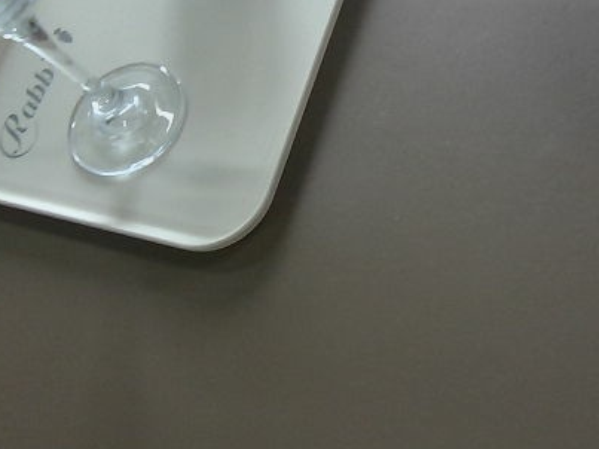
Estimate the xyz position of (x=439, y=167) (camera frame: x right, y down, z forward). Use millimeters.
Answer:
(59, -24, 289)

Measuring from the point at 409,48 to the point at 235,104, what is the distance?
0.089 metres

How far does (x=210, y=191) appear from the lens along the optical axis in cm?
32.8

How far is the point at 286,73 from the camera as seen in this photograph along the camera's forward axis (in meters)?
0.338

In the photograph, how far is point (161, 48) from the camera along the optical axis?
1.235 feet

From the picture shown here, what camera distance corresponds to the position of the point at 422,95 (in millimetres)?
304

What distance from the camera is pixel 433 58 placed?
1.015 ft

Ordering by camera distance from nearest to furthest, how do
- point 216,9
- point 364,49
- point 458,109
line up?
1. point 458,109
2. point 364,49
3. point 216,9

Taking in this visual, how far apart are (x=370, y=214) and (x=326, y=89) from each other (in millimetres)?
70

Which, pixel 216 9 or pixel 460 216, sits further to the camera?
pixel 216 9

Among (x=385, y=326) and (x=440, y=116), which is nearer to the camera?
(x=385, y=326)

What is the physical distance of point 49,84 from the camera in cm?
40.2

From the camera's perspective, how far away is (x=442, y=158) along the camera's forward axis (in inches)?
11.40

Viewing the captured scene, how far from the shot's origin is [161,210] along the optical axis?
33.3 cm

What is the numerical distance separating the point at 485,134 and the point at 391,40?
0.070m

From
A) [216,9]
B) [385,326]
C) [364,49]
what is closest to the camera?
[385,326]

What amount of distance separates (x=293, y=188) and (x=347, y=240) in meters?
0.038

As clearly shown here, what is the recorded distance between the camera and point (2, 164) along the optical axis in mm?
386

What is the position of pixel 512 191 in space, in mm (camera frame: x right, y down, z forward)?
(86, -13, 272)

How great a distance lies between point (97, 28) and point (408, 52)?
0.617 ft

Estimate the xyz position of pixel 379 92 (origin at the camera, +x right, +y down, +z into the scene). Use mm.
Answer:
(37, -61, 314)

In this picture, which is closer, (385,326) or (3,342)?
(385,326)
